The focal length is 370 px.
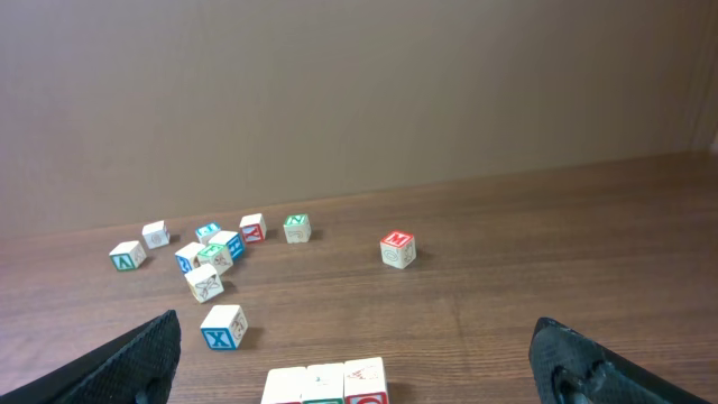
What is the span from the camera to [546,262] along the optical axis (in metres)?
0.396

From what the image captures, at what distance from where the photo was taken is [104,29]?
0.531 metres

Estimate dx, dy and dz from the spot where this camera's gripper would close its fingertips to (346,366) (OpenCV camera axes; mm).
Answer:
(-7, 91, 181)

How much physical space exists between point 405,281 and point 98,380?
0.358 m

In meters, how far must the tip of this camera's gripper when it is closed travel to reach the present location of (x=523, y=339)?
0.271

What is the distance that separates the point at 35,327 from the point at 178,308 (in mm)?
177

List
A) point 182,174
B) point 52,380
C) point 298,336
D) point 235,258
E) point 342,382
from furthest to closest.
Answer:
point 182,174
point 235,258
point 298,336
point 342,382
point 52,380

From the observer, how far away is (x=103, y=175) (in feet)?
2.081

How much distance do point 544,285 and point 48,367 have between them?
0.507 metres

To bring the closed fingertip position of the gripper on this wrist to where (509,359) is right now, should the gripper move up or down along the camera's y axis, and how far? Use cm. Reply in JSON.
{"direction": "down", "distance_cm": 9.4}

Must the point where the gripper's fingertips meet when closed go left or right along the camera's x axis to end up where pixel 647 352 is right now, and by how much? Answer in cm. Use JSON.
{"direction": "right", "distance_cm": 22.7}

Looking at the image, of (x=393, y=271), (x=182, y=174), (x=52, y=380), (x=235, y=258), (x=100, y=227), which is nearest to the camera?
(x=52, y=380)

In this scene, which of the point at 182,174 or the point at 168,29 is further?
the point at 182,174

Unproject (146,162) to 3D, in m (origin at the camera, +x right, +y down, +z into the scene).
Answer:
(-0.360, -0.066, 0.622)

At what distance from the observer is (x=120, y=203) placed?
658 mm

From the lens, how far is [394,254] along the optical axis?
0.423 meters

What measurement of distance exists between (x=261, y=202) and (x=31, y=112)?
0.394 metres

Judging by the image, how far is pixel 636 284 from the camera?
13.61 inches

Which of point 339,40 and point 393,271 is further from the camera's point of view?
point 339,40

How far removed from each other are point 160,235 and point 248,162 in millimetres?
178

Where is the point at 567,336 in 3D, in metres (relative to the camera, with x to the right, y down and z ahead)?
(0.047, 0.030, 0.081)

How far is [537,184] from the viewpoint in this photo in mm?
567

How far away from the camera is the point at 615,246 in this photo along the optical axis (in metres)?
0.402

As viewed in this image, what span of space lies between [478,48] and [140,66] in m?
0.512

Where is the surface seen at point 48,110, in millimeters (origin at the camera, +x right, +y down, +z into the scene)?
(-499, -146, 586)

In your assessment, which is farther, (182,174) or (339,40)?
(182,174)

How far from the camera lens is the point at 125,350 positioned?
73mm
